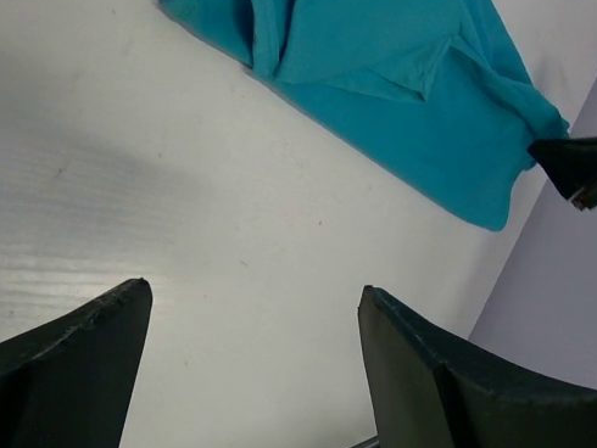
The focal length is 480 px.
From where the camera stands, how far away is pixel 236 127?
27.1cm

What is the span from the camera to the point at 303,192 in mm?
340

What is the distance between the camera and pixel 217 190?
0.277 meters

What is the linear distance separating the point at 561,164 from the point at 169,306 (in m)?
0.491

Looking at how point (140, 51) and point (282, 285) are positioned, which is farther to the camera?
point (282, 285)

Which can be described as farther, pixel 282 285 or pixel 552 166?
pixel 552 166

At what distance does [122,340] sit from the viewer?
122 mm

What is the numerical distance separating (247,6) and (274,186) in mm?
118

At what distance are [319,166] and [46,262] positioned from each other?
0.193 m

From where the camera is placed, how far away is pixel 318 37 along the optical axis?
25.3 centimetres

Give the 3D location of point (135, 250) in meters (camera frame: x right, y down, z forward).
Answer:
(-0.086, 0.014, 0.249)

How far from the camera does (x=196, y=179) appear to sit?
262 millimetres

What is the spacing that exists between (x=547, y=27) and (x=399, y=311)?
58.1 cm

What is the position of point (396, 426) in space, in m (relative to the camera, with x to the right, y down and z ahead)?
(0.021, 0.044, 0.103)

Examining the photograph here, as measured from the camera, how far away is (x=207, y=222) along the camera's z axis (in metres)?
0.280

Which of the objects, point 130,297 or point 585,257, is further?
point 585,257

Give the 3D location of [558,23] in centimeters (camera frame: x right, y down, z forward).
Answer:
(31.0, -23.9, 59.4)

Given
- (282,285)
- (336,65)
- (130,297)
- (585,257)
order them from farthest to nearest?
1. (585,257)
2. (282,285)
3. (336,65)
4. (130,297)

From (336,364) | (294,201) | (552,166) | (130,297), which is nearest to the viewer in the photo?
(130,297)

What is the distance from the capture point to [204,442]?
14.35 inches

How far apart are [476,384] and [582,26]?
74.7 centimetres

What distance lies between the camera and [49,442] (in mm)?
81

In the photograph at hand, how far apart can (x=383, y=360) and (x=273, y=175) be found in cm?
20.7
